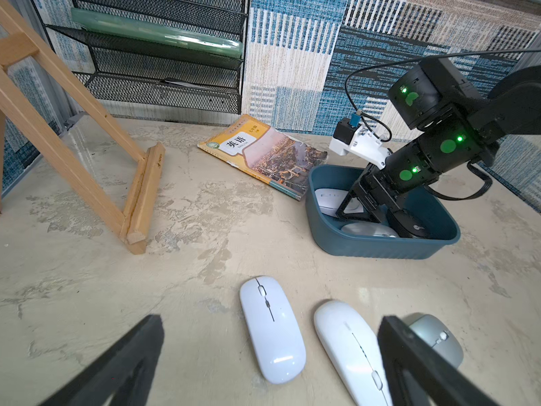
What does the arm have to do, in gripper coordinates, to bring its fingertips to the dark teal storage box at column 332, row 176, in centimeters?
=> right: 11 cm, down: 7 cm, forward: 34 cm
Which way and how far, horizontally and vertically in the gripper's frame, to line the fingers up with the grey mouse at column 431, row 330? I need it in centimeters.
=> right: 20 cm, down: 18 cm
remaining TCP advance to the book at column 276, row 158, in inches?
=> about 17 in
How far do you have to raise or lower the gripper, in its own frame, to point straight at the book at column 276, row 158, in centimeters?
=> down: 7 cm
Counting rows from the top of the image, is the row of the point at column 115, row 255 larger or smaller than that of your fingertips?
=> smaller
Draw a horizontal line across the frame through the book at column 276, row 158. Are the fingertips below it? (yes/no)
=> yes
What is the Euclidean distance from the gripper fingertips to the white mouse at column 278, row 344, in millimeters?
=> about 175 mm
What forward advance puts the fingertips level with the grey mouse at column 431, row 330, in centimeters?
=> about 12 cm
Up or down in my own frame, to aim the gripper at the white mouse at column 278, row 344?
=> down
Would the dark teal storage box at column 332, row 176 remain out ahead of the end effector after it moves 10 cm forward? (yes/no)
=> yes
